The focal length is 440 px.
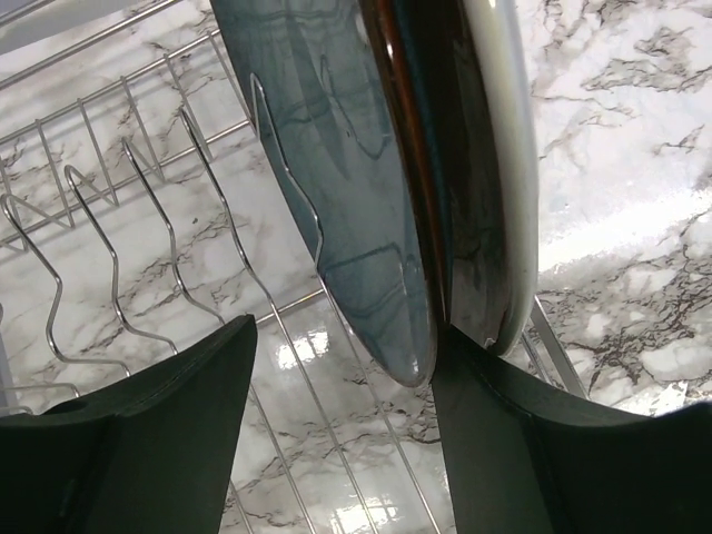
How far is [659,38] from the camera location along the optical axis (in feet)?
0.881

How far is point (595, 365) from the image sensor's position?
25.0 cm

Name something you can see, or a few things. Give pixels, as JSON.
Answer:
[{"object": "plate", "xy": [356, 167]}]

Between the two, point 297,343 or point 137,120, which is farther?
point 137,120

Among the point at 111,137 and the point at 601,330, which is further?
the point at 111,137

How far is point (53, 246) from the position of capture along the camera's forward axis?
0.911 ft

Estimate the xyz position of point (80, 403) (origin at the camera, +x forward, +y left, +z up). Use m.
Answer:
(0.078, 0.050, -0.024)

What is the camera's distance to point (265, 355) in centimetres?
26.2

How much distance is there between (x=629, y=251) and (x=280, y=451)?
23.7 centimetres

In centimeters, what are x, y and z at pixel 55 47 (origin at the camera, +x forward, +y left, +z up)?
(29.4, 20.7, 15.4)

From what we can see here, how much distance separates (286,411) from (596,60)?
0.288 m

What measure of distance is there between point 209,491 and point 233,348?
0.037m

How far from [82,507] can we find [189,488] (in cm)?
3.5

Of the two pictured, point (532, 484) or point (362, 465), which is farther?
point (362, 465)

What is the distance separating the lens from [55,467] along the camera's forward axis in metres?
0.054

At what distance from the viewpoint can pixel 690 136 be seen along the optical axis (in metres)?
0.261

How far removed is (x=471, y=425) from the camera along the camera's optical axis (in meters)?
0.094

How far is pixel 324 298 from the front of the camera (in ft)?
0.867
